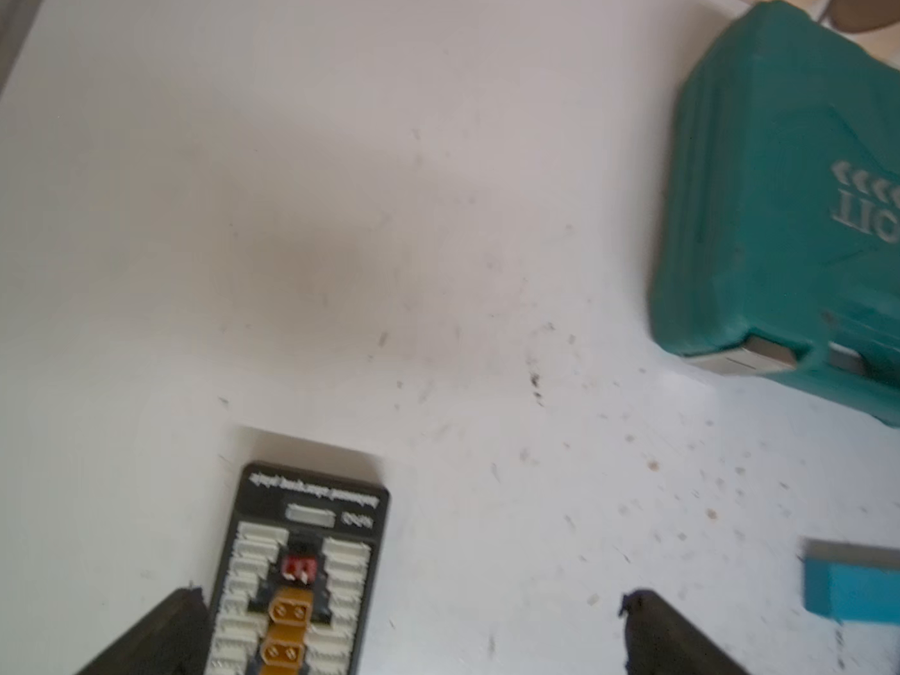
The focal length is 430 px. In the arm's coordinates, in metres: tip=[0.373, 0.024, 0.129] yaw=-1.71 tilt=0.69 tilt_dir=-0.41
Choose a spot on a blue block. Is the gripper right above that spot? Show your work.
Blue block: pixel (850, 592)
Going straight down, the gripper lands at: (366, 532)
Error right in the image ≈ 0.281 m
Error up in the image ≈ -0.043 m
Image right, in the arm's axes = (cos(yaw), sin(yaw)) = (cos(-1.71), sin(-1.71)) = (-0.139, -0.990)
Image up, in the arm's axes = (-sin(yaw), cos(yaw)) = (0.990, -0.139)
Move = error right × image right + error up × image up = 0.281 × (-0.139, -0.990) + (-0.043) × (0.990, -0.139) = (-0.082, -0.272) m
Target = tip + move = (0.373, 0.024) + (-0.082, -0.272) = (0.291, -0.248) m
Distance to move = √((-0.082)² + (-0.272)²) = 0.284 m
Lined up (within 0.02 m)? 0.284 ≥ 0.02, so no
